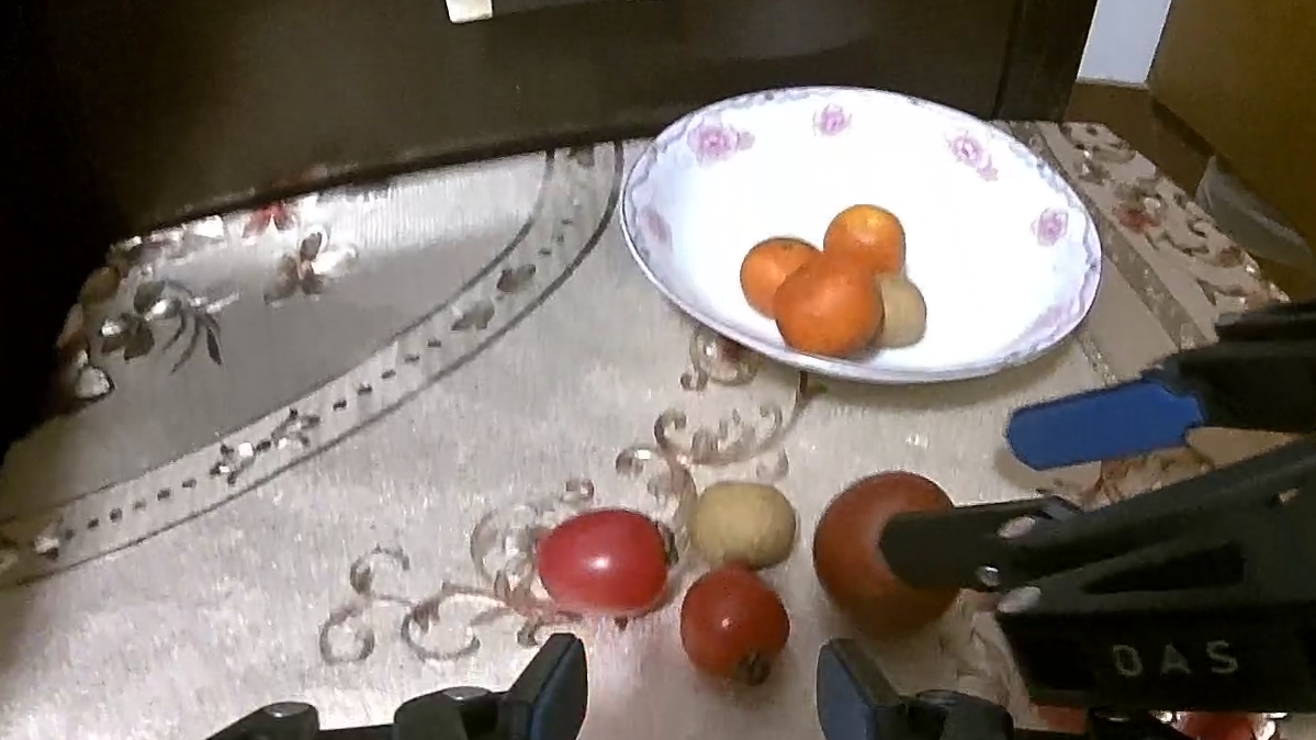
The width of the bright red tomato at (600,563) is 3.5 cm.
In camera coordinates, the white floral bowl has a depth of 30.5 cm.
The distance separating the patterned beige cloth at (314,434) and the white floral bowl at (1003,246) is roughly 26.9 cm.
